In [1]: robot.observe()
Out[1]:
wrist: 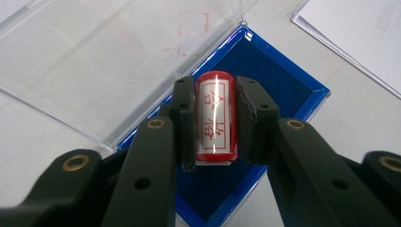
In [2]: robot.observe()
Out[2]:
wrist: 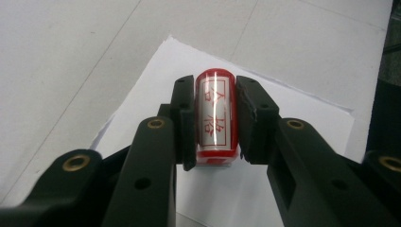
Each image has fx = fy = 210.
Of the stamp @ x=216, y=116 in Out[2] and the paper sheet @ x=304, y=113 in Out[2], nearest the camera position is the stamp.
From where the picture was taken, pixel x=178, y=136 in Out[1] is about 88 millimeters away.
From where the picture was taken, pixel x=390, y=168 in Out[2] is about 60 millimeters away.
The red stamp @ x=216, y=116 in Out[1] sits 104 millimeters from the camera.
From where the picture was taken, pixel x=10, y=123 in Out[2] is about 139 millimeters away.
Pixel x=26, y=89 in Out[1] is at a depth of 161 millimeters.
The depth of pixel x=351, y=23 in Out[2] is 171 millimeters.
